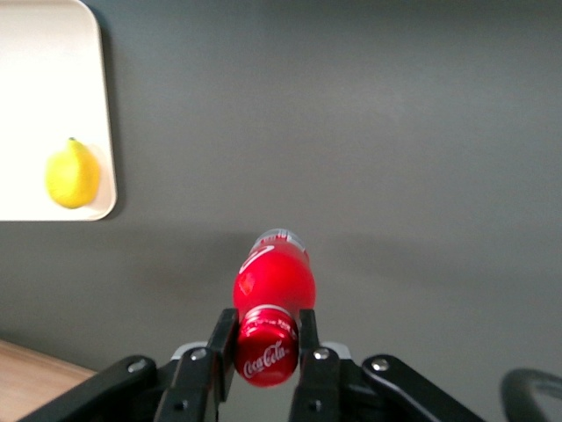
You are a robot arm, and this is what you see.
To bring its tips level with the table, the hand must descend 28.6 cm.
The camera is 42.8 cm above the table.
